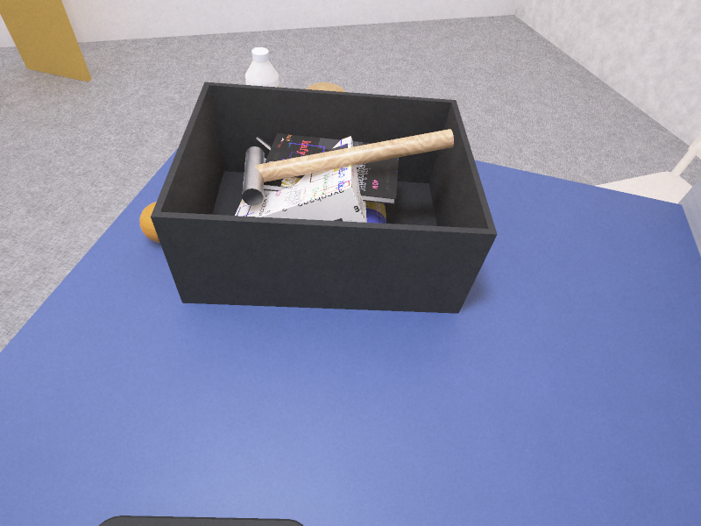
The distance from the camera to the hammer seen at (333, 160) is sixty centimetres.
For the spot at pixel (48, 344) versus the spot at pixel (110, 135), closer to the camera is the spot at pixel (48, 344).
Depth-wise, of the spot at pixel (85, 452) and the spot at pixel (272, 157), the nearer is the spot at pixel (85, 452).
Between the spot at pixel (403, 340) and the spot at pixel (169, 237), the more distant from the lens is the spot at pixel (403, 340).
